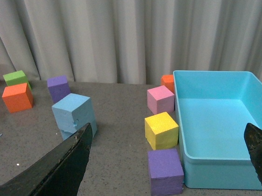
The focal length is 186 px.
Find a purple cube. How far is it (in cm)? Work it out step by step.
Pixel: (165, 170)
Edge pixels: (149, 174), (183, 170)
Size in pixels = sqrt((183 - 149)^2 + (174 - 170)^2) = 34 px
Actual size: about 5.9 cm
Depth = focal length * actual size / size in pixels = 186 * 5.9 / 34 = 32.3 cm
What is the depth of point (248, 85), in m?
0.57
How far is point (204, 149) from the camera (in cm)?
43.4
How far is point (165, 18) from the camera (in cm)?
60.9
